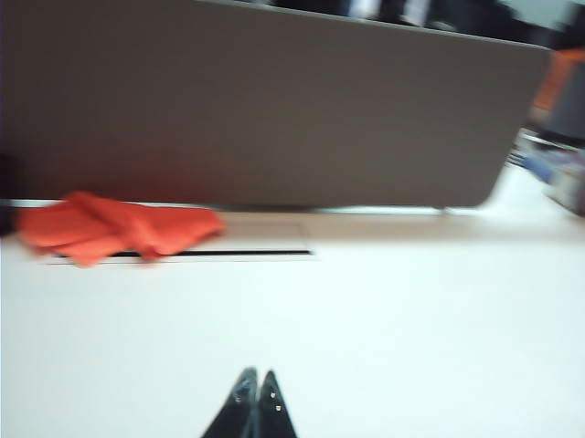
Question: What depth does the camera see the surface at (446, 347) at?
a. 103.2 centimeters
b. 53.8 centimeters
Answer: b.

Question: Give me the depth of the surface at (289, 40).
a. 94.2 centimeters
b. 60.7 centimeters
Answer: b.

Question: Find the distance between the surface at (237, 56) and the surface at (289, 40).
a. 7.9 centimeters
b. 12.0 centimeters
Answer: a.

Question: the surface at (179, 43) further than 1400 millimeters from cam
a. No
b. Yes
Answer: a.

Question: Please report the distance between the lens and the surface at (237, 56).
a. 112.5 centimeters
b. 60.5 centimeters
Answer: b.

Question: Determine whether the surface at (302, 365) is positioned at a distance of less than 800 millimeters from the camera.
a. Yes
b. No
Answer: a.

